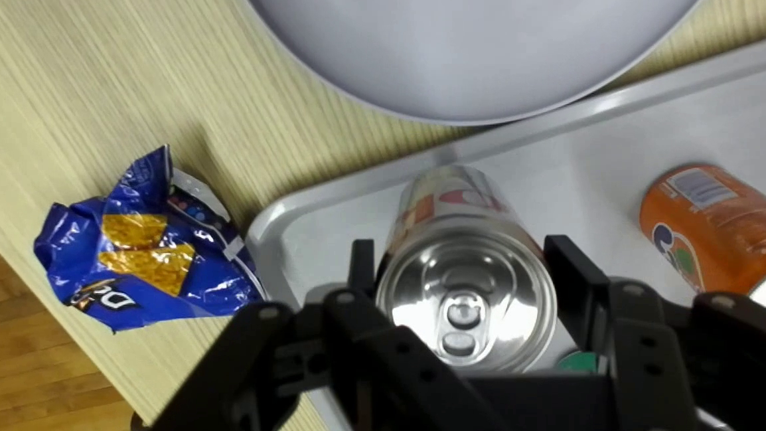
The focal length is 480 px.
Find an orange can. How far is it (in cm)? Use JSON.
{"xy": [719, 224], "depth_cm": 23.1}
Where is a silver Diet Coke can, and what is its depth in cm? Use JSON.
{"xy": [466, 311], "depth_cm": 14.9}
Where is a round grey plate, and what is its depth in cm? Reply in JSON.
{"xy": [473, 46], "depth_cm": 26.5}
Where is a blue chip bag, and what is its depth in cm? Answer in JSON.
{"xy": [148, 252], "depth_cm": 27.4}
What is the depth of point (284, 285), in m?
0.340
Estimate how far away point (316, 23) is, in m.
0.262
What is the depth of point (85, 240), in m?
0.292
